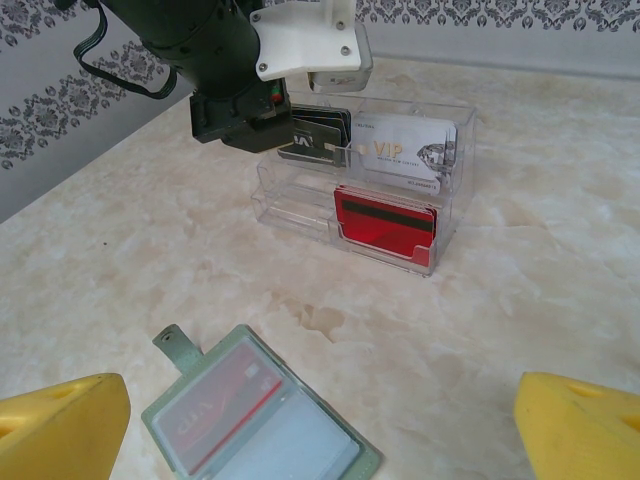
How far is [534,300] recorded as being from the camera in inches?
11.56

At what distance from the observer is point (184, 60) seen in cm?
23.3

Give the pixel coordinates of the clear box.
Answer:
(300, 215)

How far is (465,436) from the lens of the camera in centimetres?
24.5

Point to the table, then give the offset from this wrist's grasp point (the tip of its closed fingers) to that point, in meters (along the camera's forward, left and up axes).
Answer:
(540,250), offset (0.228, -0.180, 0.030)

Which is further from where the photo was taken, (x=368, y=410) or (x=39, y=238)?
(x=39, y=238)

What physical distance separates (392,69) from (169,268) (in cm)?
43.2

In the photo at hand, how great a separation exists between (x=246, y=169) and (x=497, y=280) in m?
0.328

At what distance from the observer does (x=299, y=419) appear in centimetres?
26.9

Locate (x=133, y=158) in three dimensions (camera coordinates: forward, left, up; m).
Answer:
(0.598, 0.286, 0.131)

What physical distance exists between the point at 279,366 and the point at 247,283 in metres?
0.099

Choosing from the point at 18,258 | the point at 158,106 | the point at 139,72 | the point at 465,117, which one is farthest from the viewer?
the point at 158,106

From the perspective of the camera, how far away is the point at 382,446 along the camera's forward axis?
0.829 ft

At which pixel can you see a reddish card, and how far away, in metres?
(215, 405), 0.291 metres

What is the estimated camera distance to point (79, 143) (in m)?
0.657

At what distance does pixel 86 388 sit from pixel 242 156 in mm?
475

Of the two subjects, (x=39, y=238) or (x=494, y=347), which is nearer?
(x=494, y=347)

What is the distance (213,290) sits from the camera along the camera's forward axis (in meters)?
0.378

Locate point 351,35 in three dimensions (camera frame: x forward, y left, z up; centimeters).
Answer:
(25.0, -2.0, 13.3)

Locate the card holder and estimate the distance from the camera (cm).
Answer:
(262, 420), 27.5 cm

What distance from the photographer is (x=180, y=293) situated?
1.268ft
